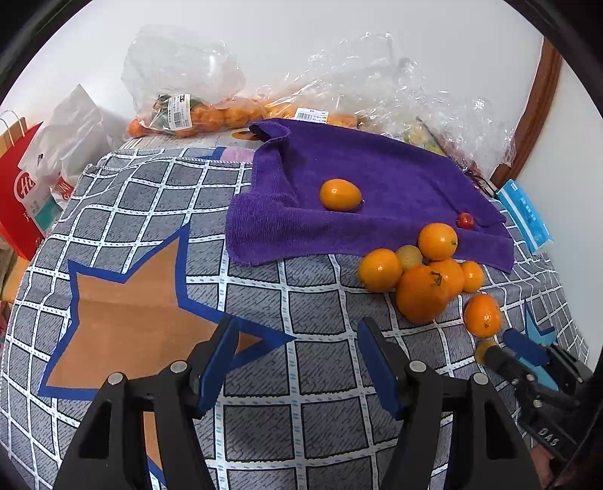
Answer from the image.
(1) What's the depth to point (209,287), in centimetres?
Solution: 14.7 centimetres
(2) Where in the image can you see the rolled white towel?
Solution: Not visible
(3) Does point (144,248) or point (425,179) sit farther from the camera?
Solution: Point (425,179)
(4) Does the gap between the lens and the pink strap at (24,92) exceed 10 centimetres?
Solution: Can't see any pink strap
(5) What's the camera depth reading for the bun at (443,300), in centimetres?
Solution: No bun in view
(6) Where along the depth axis is the purple towel at (377,181), counting from the camera, in centimetres?
Solution: 27.8 centimetres
